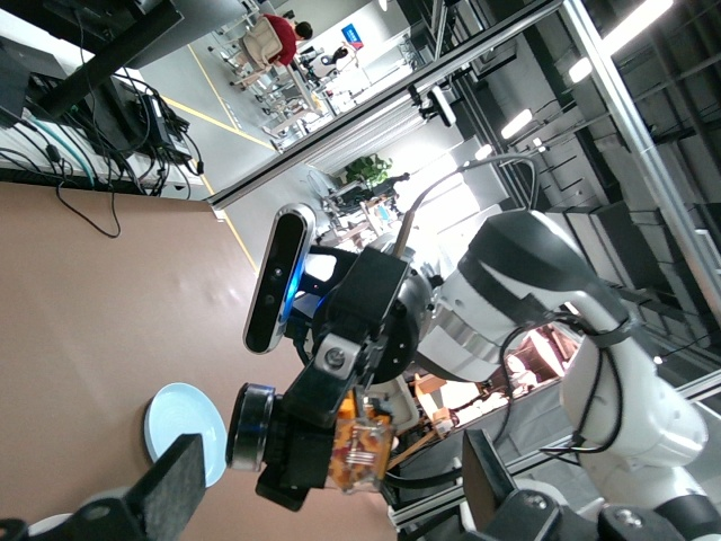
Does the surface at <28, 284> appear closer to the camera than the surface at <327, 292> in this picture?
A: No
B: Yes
A
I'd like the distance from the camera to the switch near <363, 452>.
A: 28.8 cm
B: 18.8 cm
A
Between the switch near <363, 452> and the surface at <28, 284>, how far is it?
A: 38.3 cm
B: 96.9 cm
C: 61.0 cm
C
